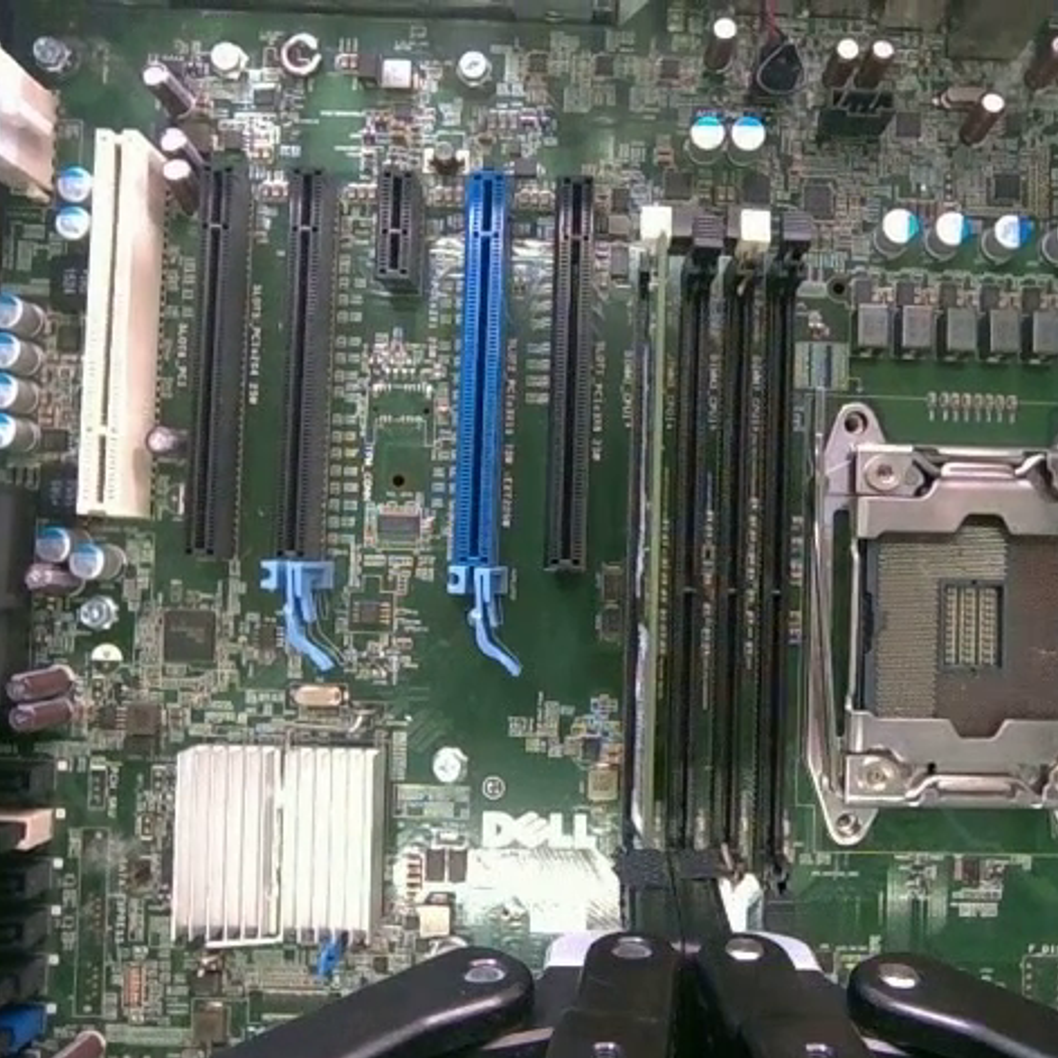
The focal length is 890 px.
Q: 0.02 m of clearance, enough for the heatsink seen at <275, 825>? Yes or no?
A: No
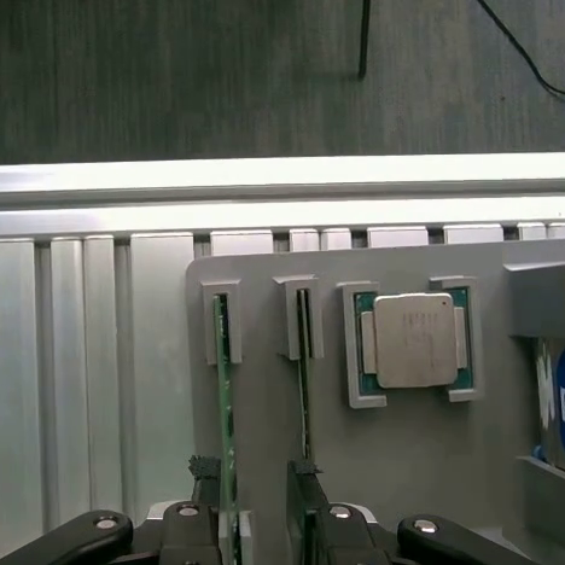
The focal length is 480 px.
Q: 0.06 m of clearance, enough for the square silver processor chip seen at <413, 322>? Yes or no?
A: Yes
